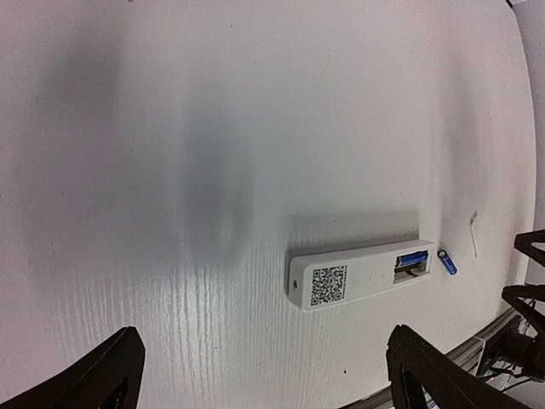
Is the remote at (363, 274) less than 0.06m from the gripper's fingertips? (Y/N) N
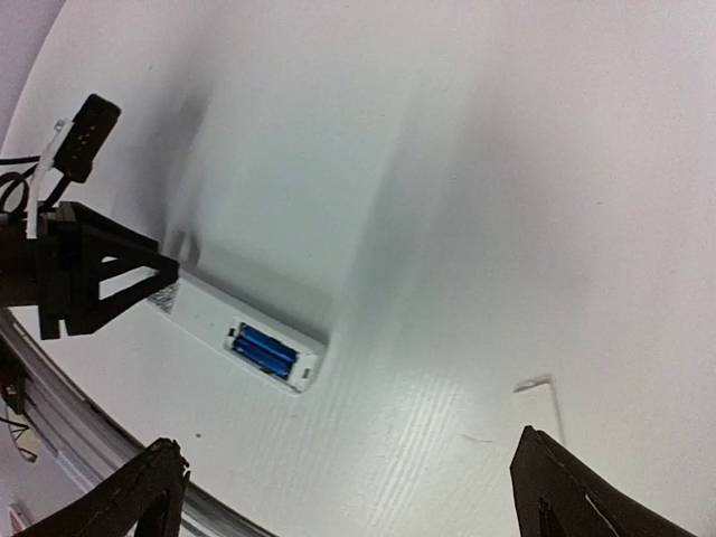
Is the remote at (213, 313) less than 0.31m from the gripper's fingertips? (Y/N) Y
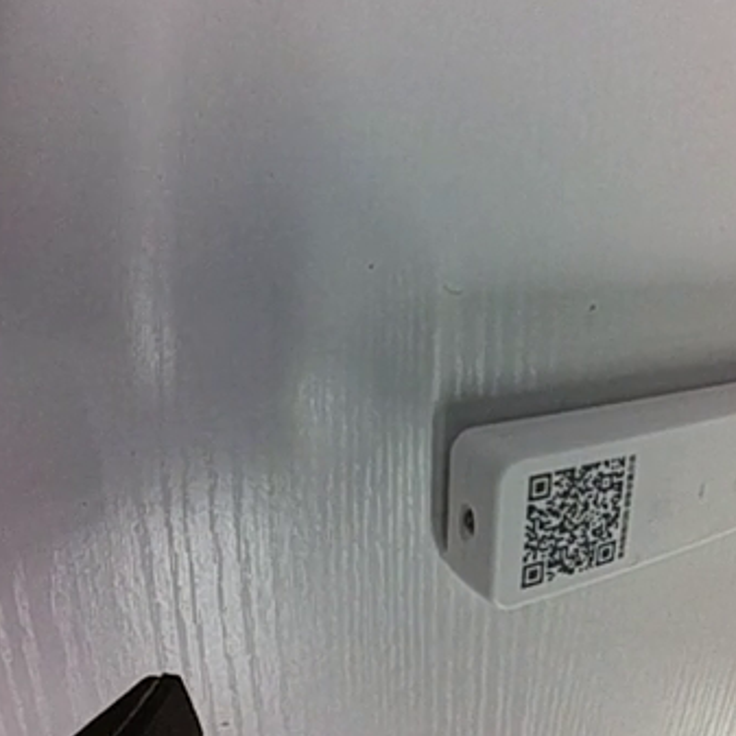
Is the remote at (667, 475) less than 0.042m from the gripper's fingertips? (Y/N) N
